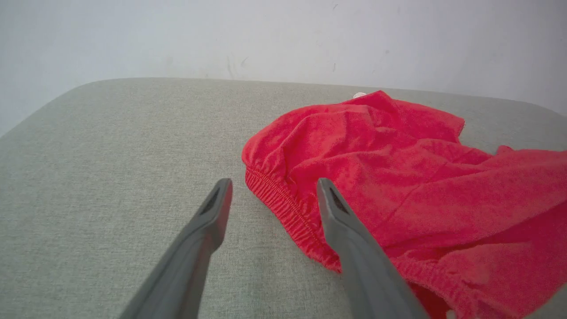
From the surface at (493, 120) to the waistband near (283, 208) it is 41.4 cm.
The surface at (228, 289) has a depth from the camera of 14.2 cm.
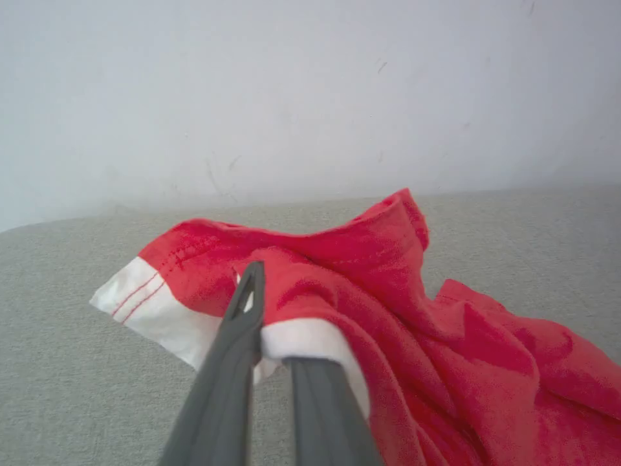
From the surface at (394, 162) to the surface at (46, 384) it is 50.0 cm.
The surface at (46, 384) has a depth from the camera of 20.8 cm.
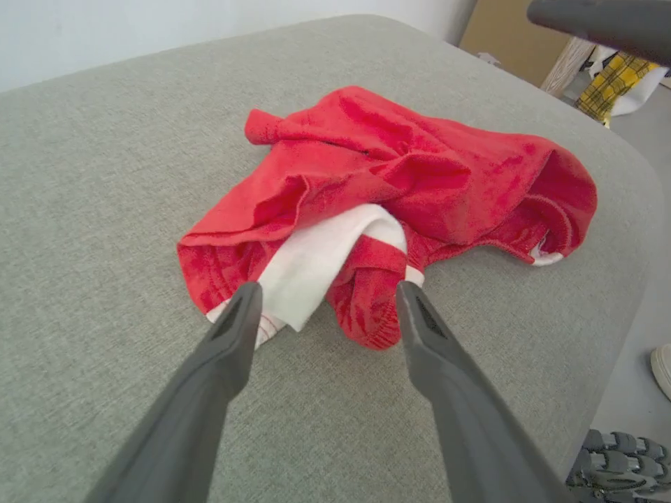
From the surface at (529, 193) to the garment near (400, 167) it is 10.0 cm.
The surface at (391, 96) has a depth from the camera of 33.4 cm.
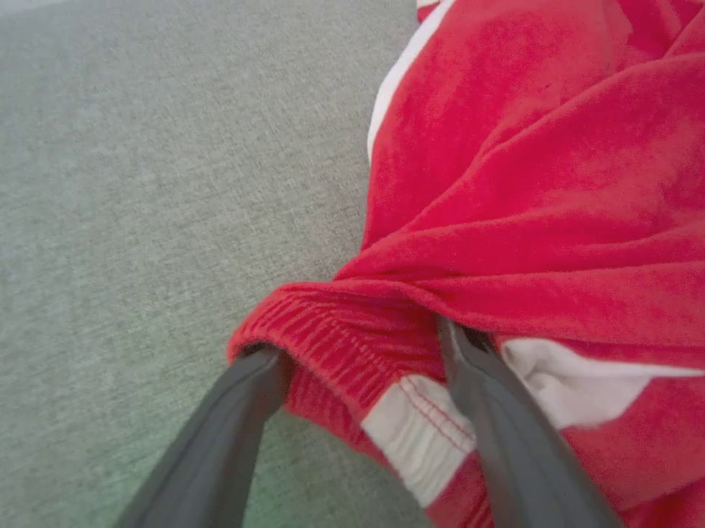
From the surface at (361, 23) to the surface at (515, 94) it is 10.7 cm.
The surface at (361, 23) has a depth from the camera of 19.2 cm.
